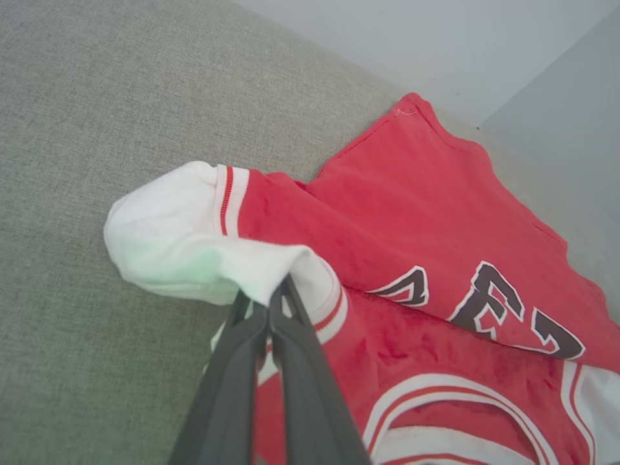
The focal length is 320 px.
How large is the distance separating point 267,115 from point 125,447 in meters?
0.201

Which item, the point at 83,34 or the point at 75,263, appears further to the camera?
the point at 83,34

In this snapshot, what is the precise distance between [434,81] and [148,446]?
723 mm

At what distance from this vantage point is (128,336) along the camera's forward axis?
13.0 centimetres

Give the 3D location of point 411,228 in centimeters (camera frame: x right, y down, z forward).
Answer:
(6.5, -0.3, 21.6)

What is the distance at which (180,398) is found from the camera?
13.2 cm

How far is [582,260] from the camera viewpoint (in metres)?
0.328

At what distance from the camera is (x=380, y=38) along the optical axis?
0.561 metres

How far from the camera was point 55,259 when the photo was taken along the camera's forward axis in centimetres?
12.6

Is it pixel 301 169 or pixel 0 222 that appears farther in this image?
pixel 301 169

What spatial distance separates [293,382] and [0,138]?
18.1 centimetres

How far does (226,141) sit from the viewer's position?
192 millimetres

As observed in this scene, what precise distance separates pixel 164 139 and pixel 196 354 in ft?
0.393

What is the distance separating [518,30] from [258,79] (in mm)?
573

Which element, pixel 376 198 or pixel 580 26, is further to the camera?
pixel 580 26

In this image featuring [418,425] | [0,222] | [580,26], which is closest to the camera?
[0,222]

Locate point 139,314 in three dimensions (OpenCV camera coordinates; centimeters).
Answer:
(-7.6, 3.7, 13.5)

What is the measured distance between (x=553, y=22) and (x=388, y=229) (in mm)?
621

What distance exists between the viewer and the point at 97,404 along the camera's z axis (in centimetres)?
11.8

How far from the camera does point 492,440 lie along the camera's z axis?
0.189 m

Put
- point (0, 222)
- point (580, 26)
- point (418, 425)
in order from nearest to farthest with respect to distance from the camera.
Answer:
point (0, 222) → point (418, 425) → point (580, 26)

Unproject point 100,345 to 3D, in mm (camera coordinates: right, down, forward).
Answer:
(-88, 48, 124)

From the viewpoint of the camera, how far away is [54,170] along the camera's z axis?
5.49 inches
